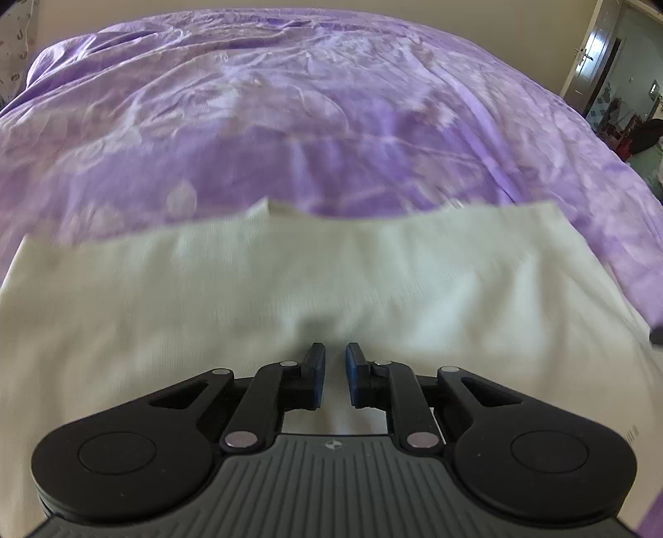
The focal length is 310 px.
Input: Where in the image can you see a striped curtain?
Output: I can't find the striped curtain in this picture.
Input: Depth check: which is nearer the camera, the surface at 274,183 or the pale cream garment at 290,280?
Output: That would be the pale cream garment at 290,280.
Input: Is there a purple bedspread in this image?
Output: Yep.
